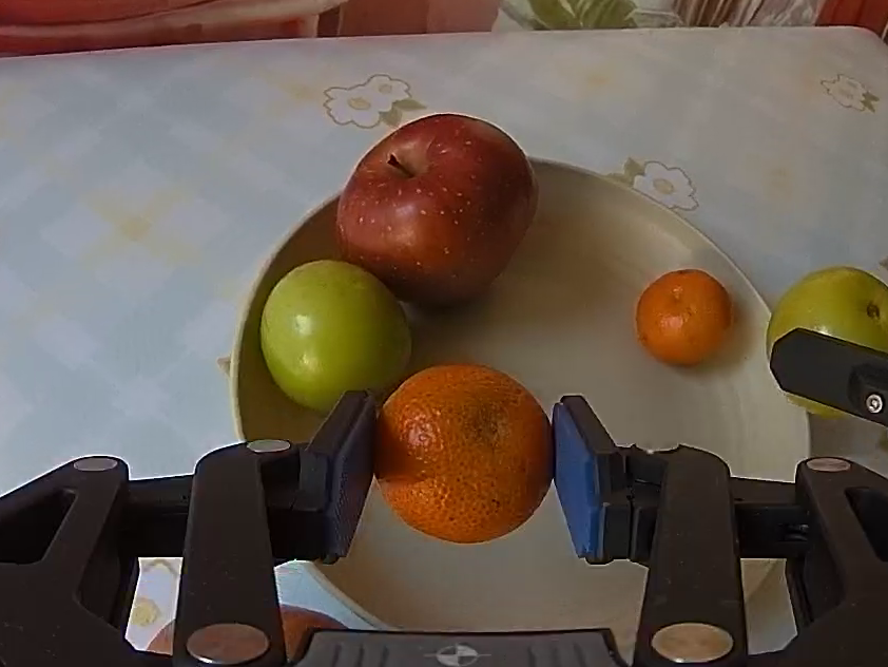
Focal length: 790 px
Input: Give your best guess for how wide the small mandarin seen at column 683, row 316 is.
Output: 3.6 cm.
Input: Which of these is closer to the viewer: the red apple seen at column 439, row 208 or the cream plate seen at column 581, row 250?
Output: The red apple.
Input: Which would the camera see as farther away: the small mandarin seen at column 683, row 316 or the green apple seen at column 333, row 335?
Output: The small mandarin.
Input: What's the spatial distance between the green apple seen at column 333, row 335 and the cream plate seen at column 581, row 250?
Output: 12.1 cm.
